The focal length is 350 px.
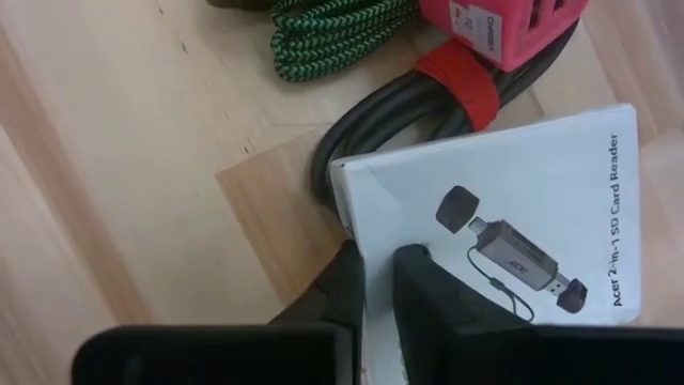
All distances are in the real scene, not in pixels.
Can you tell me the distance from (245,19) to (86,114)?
0.168 ft

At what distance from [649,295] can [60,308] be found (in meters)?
0.211

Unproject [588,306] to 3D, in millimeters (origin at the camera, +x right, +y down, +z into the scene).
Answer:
(83, 38, 117)

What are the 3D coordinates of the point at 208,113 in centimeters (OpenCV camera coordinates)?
(-3.9, -2.3, 9.9)

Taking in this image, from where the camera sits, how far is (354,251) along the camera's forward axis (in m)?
0.096

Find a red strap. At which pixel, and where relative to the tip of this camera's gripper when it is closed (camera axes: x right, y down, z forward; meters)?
(468,83), offset (0.029, -0.054, 0.000)

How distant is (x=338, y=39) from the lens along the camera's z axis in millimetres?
106

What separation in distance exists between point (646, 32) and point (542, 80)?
0.212ft

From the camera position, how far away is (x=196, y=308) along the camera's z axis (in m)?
0.096

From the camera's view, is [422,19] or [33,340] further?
[422,19]

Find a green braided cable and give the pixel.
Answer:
[342, 39]

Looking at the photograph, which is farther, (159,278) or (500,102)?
(500,102)

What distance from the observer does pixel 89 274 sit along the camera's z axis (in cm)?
8.9

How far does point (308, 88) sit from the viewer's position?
108 millimetres

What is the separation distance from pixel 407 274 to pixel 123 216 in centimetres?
7.6

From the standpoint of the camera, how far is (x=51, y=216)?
0.288 feet

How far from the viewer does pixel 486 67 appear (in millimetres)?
110

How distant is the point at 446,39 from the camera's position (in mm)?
122

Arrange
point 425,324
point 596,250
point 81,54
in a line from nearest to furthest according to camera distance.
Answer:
1. point 425,324
2. point 81,54
3. point 596,250
